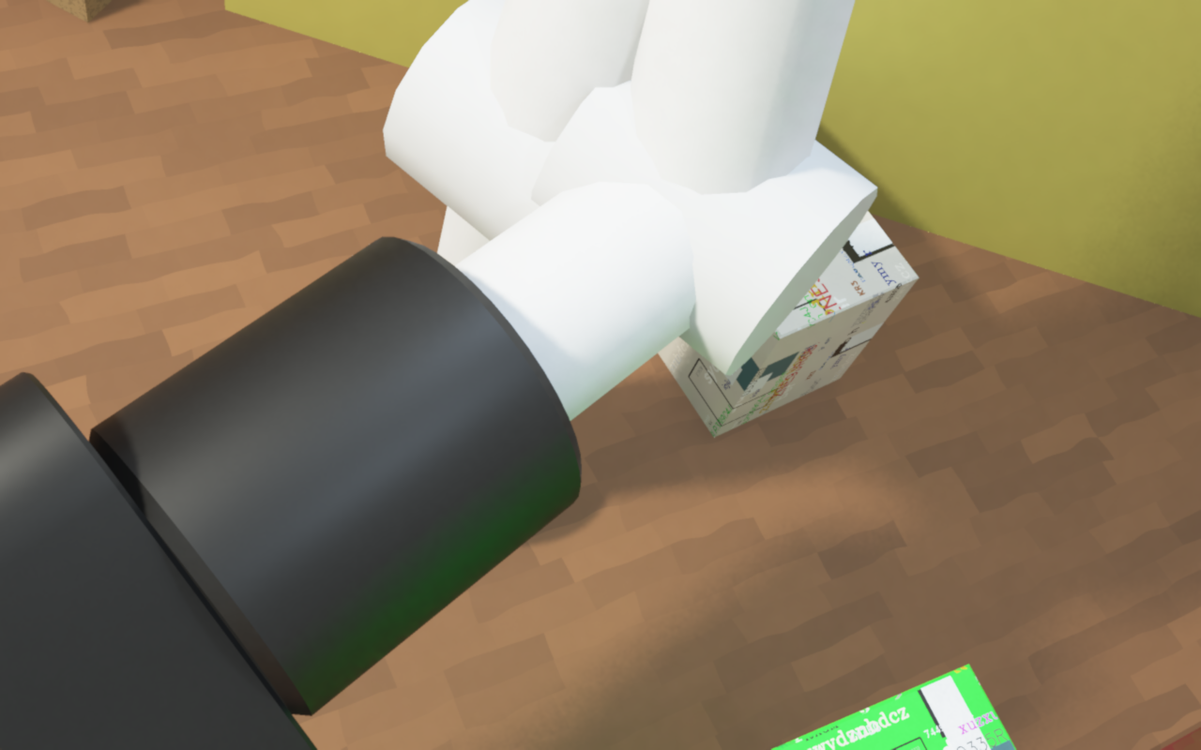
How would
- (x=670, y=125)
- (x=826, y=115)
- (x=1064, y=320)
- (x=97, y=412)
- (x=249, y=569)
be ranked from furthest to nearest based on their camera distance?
(x=1064, y=320) → (x=826, y=115) → (x=97, y=412) → (x=670, y=125) → (x=249, y=569)

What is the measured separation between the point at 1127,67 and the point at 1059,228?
0.322ft

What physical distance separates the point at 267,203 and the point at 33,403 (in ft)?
1.026

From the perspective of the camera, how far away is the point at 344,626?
0.244m

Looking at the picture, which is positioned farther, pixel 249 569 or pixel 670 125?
pixel 670 125

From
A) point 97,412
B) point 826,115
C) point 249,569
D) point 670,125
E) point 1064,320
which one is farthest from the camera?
point 1064,320

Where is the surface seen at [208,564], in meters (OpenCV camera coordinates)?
(-0.070, 0.034, 0.229)

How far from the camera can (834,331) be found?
0.487 metres

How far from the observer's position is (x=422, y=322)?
0.253 metres

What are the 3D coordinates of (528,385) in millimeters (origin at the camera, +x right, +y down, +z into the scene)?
(-14, 2, 256)

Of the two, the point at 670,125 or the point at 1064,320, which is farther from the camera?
the point at 1064,320

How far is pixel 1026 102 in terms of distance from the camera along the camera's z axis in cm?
53.2

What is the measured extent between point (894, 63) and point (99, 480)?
15.54 inches

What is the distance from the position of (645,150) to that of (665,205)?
0.53 inches

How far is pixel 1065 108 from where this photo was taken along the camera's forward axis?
530mm

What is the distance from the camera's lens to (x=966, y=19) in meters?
0.503

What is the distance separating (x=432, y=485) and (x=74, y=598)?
2.61 inches

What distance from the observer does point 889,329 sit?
0.573 metres

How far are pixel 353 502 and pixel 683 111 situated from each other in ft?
0.356

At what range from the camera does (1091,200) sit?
0.571 m

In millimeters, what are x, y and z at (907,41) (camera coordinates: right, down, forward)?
(123, -134, 518)

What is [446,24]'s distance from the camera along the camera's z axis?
0.314 metres

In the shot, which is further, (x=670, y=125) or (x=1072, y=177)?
(x=1072, y=177)
